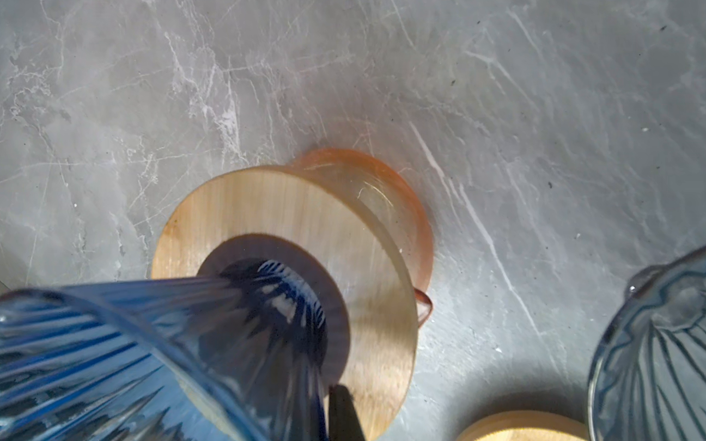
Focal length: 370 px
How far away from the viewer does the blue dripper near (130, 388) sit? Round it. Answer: Around 11 cm
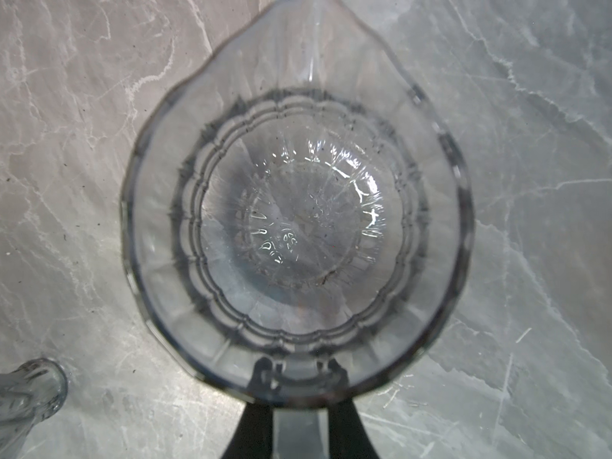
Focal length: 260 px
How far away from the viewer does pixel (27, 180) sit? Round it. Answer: Around 15 cm
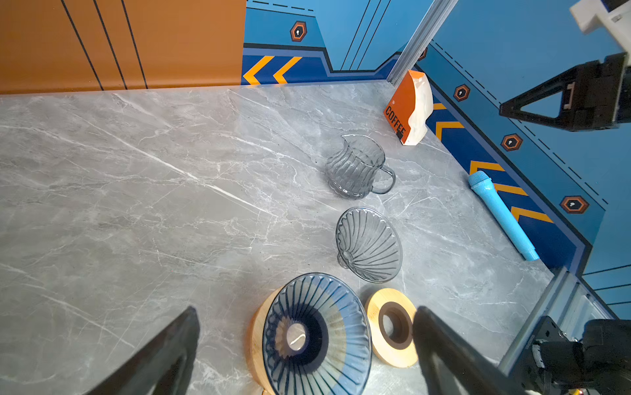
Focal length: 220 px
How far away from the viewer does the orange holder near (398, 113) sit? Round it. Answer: Around 63 cm
